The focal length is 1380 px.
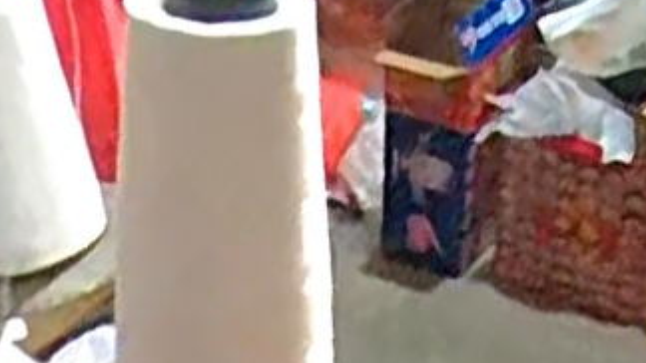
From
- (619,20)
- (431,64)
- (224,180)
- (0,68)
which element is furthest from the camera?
(431,64)

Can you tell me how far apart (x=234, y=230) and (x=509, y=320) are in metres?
1.432

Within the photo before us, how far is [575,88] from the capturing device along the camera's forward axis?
5.839 feet

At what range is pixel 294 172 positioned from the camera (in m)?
0.404

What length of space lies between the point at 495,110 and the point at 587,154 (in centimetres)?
14.2

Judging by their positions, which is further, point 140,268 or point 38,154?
point 38,154

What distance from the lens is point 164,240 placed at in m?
0.422

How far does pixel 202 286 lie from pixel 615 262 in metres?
1.479

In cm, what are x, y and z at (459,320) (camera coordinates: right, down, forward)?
(18.1, 18.4, 181.7)

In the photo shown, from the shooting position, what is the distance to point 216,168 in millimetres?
406

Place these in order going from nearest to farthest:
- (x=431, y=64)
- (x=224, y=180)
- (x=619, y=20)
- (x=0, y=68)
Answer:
1. (x=224, y=180)
2. (x=0, y=68)
3. (x=619, y=20)
4. (x=431, y=64)

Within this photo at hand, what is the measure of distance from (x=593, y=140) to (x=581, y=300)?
247 mm

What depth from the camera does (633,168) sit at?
1.767m

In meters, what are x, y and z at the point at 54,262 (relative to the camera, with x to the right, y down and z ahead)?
(-0.098, 0.030, 0.521)

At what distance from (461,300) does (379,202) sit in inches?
11.72

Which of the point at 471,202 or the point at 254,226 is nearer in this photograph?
the point at 254,226

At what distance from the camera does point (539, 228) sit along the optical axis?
1.911 m

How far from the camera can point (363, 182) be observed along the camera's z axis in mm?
2115

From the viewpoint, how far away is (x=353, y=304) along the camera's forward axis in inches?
72.42

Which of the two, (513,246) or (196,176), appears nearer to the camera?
(196,176)

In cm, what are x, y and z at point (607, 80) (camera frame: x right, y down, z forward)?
(36.1, -12.9, 173.1)

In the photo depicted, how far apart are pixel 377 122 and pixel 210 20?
5.593 feet

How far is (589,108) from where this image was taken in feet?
5.821
